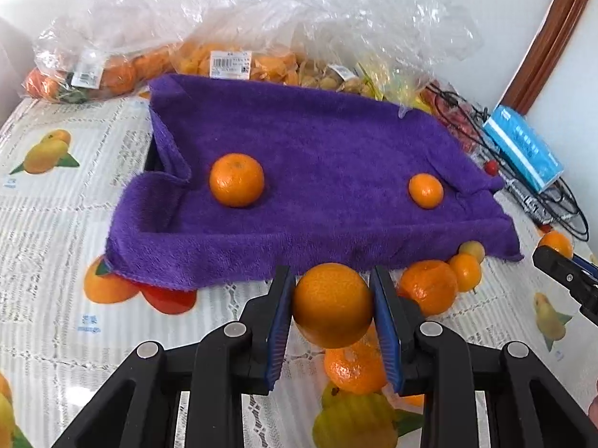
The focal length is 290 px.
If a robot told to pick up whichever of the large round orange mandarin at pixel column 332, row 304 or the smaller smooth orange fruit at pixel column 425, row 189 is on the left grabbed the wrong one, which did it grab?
the smaller smooth orange fruit

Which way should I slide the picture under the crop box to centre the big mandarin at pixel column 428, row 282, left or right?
left

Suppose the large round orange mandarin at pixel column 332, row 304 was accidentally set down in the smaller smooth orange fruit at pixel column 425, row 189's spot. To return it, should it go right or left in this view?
left

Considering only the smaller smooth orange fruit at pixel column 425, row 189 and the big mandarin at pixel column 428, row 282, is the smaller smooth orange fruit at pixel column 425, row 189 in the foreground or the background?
the background

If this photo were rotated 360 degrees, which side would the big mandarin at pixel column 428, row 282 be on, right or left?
right

